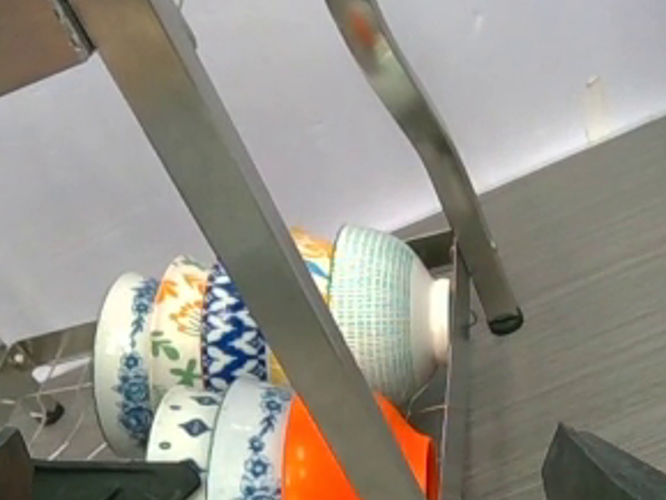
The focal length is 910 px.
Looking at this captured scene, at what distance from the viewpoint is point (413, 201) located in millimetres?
752

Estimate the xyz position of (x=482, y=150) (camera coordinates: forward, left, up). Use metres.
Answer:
(0.736, -0.118, 0.077)

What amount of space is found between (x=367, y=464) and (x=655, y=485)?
0.193 m

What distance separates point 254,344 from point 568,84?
367mm

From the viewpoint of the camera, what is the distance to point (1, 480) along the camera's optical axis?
0.134m

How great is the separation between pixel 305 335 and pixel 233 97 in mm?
453

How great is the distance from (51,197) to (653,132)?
1.523 feet

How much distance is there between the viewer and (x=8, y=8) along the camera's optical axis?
21.1 cm

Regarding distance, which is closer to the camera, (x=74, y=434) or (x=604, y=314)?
(x=604, y=314)

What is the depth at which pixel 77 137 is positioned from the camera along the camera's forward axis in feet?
2.274

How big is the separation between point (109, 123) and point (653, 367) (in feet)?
1.392

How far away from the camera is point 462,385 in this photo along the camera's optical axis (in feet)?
1.682

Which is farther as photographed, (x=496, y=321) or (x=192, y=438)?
(x=496, y=321)

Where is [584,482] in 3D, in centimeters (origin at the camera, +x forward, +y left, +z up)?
(13.2, -3.7, -3.4)

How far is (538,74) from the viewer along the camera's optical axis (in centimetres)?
70.8

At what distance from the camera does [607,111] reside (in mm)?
729

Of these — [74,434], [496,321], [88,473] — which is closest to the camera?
[88,473]

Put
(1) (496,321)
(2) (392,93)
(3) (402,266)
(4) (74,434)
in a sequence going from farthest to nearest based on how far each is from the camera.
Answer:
(4) (74,434) > (1) (496,321) > (3) (402,266) > (2) (392,93)

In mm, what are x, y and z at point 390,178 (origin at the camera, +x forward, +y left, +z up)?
(740, -46, 56)

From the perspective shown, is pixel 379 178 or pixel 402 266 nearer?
pixel 402 266

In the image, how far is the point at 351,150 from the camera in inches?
28.53

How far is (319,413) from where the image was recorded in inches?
11.26

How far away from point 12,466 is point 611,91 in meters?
0.659
